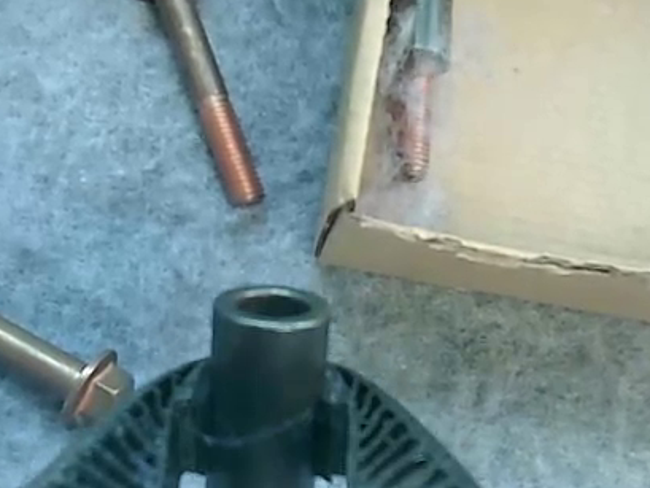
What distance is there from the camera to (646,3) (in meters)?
0.219

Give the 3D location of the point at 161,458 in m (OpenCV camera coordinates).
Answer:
(-0.023, 0.030, 0.099)

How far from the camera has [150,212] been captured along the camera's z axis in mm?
187

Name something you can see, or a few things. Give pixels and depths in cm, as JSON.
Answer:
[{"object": "boxed bolt", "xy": [423, 8], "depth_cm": 18.9}, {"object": "black sleeve", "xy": [269, 334], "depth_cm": 10.9}, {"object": "box", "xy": [537, 271], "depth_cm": 15.0}, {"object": "mid bolt", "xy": [196, 64], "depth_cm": 18.9}]

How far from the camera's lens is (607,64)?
21.3 cm

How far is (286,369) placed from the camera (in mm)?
111

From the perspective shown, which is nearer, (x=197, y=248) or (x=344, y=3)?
(x=197, y=248)

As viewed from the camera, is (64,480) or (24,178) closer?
(64,480)

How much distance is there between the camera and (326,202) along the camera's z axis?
0.534ft

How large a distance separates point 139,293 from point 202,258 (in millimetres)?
18

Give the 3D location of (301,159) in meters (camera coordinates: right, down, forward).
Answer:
(-0.007, -0.023, 0.196)

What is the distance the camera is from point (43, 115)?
19.0cm

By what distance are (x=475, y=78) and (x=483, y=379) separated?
0.084 meters

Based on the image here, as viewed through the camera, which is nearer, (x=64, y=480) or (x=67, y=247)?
(x=64, y=480)

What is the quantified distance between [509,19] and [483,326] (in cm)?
9.1

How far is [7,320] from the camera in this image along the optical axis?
172mm

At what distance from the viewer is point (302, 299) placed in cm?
12.2

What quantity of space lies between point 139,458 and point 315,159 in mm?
114
